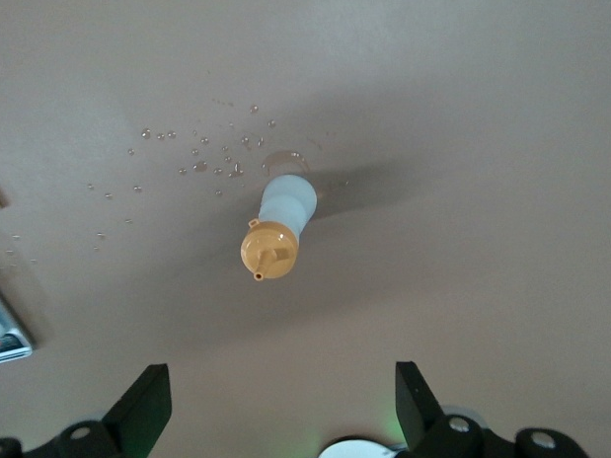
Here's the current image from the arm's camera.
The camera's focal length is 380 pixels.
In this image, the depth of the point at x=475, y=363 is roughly 58.8 centimetres.
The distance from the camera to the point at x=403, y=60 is 43.1 centimetres.
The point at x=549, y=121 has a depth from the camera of 44.2 centimetres.
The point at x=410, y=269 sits 53.5 centimetres from the camera.
